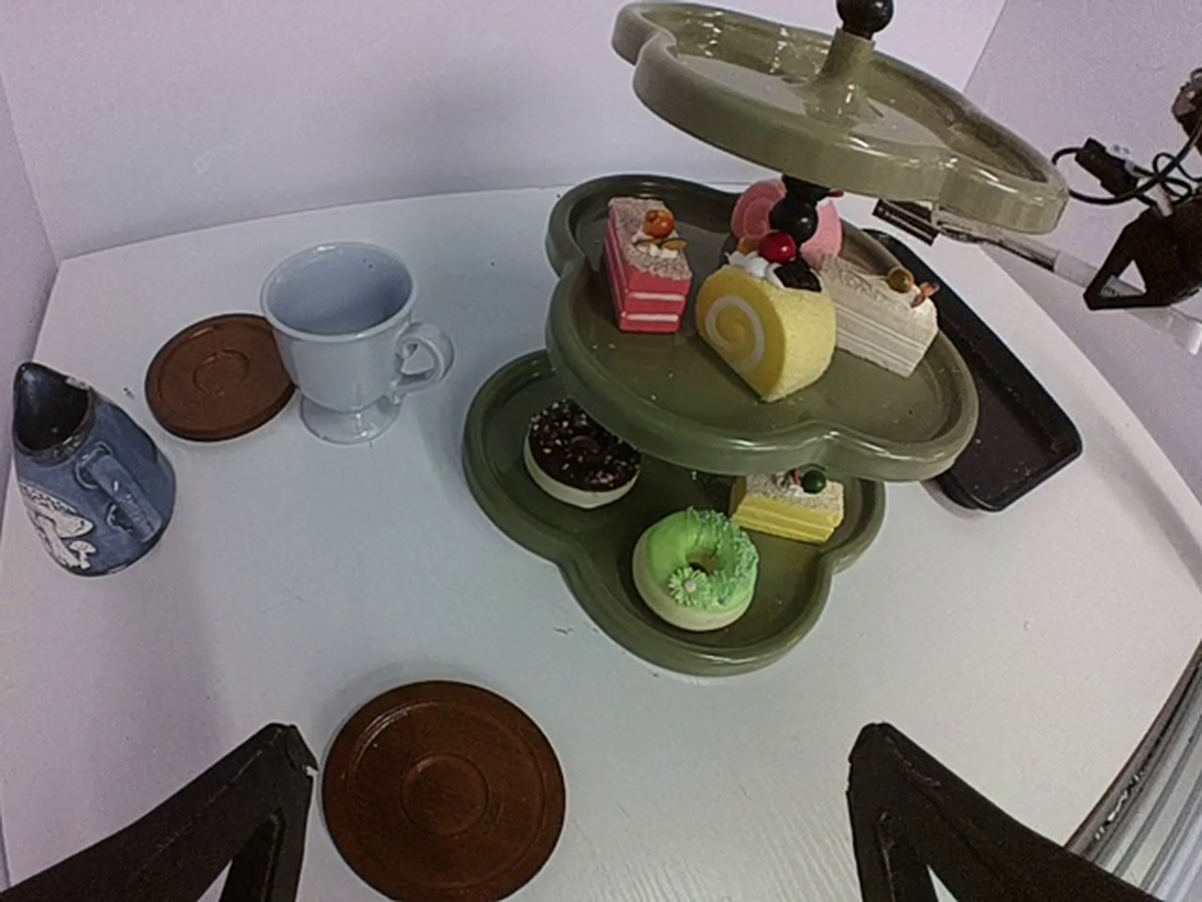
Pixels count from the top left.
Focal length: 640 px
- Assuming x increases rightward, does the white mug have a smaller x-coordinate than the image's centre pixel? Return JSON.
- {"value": "yes"}
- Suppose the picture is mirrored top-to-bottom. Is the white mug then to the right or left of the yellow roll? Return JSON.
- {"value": "left"}
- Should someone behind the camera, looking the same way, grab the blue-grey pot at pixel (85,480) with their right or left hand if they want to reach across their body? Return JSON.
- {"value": "right"}
